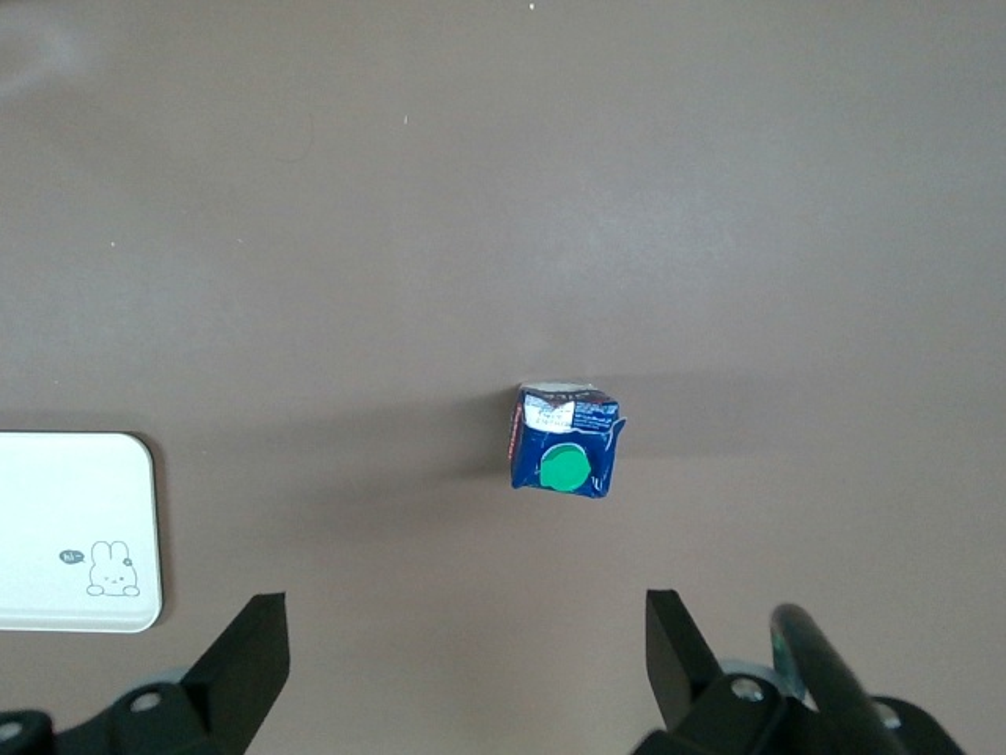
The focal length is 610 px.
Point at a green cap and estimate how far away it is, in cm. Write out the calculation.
Location: (563, 463)
Edges: (541, 467), (590, 467)
Span in pixels = 590 - 541 = 49 px
Actual span ≈ 3.3 cm
Depth = focal length · actual span / span in pixels = 610 · 3.3 / 49 = 41.1 cm
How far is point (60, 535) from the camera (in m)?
0.65
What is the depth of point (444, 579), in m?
0.64
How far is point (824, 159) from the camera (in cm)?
56.7
